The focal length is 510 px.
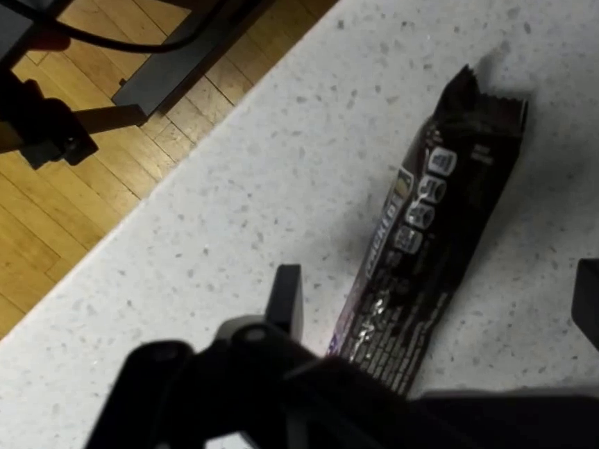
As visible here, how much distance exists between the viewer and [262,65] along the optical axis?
1.028 m

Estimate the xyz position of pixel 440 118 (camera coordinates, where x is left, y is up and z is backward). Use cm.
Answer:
(-4.0, 3.0, -14.2)

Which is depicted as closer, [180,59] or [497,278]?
[497,278]

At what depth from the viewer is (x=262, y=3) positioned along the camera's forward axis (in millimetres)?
932

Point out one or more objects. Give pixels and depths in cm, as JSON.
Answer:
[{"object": "dark-wrapped bar", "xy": [449, 210], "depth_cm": 14.7}]

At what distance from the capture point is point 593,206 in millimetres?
169

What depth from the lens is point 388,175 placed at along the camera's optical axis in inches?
6.81

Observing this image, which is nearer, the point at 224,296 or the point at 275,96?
the point at 275,96

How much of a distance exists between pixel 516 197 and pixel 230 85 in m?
0.939

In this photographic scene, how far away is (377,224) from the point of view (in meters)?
0.169

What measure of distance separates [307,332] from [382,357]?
0.131 feet

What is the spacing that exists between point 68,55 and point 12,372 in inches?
38.58

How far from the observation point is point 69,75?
1.058 m

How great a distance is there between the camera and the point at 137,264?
19.4 centimetres

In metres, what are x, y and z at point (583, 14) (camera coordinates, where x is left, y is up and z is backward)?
(-0.088, 0.065, -0.151)

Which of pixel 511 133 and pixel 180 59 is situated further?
pixel 180 59

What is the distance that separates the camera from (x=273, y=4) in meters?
0.987

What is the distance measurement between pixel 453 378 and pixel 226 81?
938 millimetres
